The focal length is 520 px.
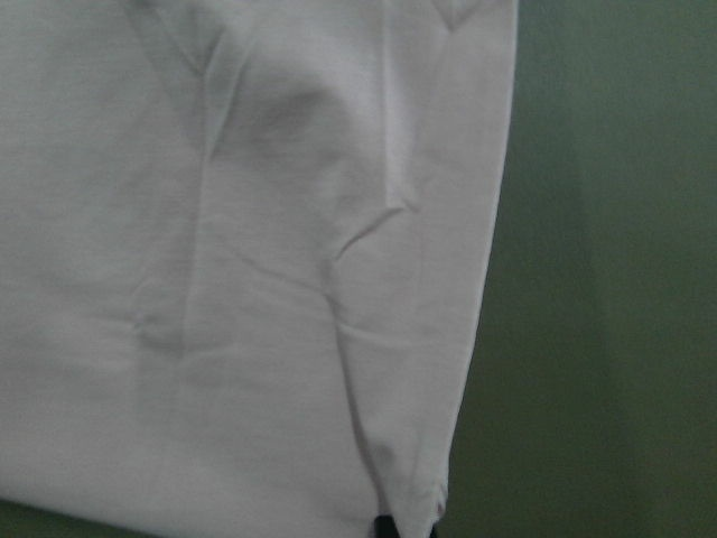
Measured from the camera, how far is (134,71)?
191 mm

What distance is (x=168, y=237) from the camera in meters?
0.190

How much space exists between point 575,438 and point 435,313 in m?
0.065

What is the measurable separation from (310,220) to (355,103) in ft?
0.145

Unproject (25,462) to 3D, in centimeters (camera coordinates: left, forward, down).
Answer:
(12.5, 19.3, 7.3)

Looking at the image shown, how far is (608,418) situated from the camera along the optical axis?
18.0cm

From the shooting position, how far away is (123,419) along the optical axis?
192 millimetres

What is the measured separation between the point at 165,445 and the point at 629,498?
0.545 ft

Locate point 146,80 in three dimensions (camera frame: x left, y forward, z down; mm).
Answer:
(79, 191, -69)

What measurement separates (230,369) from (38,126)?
11.5 centimetres

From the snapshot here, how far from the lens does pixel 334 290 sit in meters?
0.185

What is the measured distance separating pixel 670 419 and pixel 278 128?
0.561 feet

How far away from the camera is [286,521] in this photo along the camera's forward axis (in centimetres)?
18.7

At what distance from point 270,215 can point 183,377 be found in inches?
2.66

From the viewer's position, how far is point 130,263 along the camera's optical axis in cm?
19.1

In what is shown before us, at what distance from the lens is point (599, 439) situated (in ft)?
0.590

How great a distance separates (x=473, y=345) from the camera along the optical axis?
0.183m

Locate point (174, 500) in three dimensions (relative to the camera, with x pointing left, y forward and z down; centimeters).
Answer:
(6.8, 18.9, 8.5)
